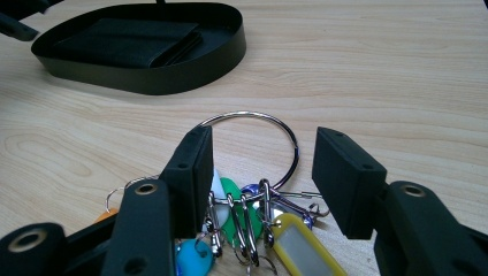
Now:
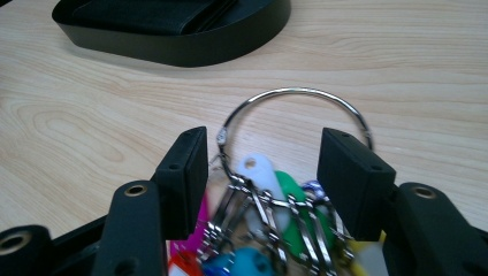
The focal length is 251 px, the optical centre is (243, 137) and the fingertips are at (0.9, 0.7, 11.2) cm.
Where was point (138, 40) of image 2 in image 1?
[111, 72]
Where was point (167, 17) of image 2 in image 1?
[138, 53]
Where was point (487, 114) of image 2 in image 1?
[385, 130]
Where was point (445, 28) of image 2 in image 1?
[362, 66]
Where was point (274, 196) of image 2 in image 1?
[217, 195]
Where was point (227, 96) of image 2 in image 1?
[187, 119]
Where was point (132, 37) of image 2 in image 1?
[106, 69]
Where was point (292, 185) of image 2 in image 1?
[234, 188]
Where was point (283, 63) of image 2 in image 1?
[236, 92]
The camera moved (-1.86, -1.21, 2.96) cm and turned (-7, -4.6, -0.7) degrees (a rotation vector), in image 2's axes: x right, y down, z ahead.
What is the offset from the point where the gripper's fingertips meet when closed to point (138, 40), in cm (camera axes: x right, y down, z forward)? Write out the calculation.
Match in image 1: (111, 72)
Lens distortion: small
Without the rotation = (111, 72) rotated by (7, 4.6, 0.7) degrees = (132, 40)
Parallax in x = 132 - 138 = -6 px, too small to triangulate
Depth by eye ≈ 21.7 cm
Right of the camera = (x - centre x) × depth / focal length = (138 - 243) × 21.7 / 251 = -9.1 cm
Down from the camera = (y - centre y) × depth / focal length = (40 - 137) × 21.7 / 251 = -8.4 cm
Offset = (right, down, depth) - fingertips = (-9.1, -8.4, 21.7) - (0.9, 0.7, 11.2) = (-10.0, -9.1, 10.5) cm
Would closing now pinch that exact spot? no
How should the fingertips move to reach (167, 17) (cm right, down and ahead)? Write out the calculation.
Match in image 1: (138, 53)
Lens distortion: small
Without the rotation = (138, 53) rotated by (7, 4.6, 0.7) degrees = (158, 19)
Parallax in x = 158 - 167 = -9 px, too small to triangulate
Depth by eye ≈ 23.5 cm
Right of the camera = (x - centre x) × depth / focal length = (167 - 243) × 23.5 / 251 = -7.1 cm
Down from the camera = (y - centre y) × depth / focal length = (17 - 137) × 23.5 / 251 = -11.2 cm
Offset = (right, down, depth) - fingertips = (-7.1, -11.2, 23.5) - (0.9, 0.7, 11.2) = (-8.0, -11.9, 12.3) cm
Would closing now pinch that exact spot? no
